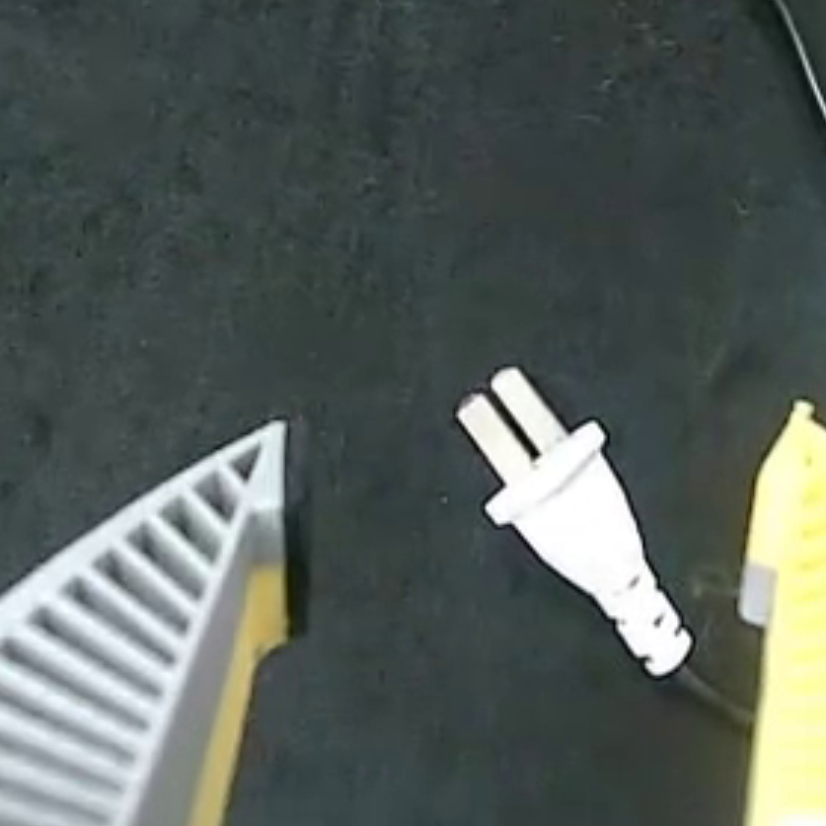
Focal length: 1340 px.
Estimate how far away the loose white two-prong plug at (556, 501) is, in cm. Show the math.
Physical span: about 4.5 cm
Edges: (500, 370), (610, 623)
Apparent span = sqrt((610 - 500)^2 + (623 - 370)^2) = 276 px
Depth = focal length * physical span / apparent span = 1340 * 4.5 / 276 = 21.8 cm
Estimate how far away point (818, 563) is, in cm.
11.8
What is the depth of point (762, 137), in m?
0.25
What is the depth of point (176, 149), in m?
0.25
